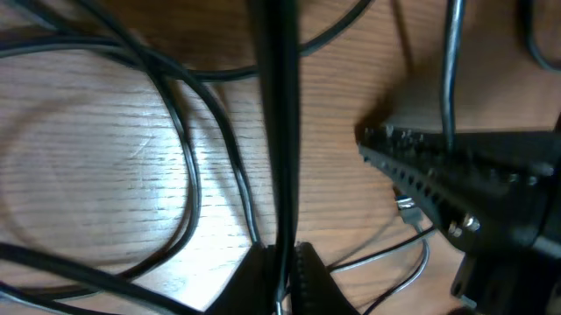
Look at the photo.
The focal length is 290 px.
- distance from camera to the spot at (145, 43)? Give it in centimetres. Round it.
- Its depth is about 10 centimeters.
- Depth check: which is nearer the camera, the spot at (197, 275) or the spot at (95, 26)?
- The spot at (95, 26) is in front.
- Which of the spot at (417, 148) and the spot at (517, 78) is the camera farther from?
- The spot at (517, 78), I'd say.
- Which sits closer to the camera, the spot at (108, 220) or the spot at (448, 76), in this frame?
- The spot at (108, 220) is nearer.
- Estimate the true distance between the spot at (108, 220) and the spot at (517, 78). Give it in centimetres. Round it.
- Straight line: 26 centimeters.
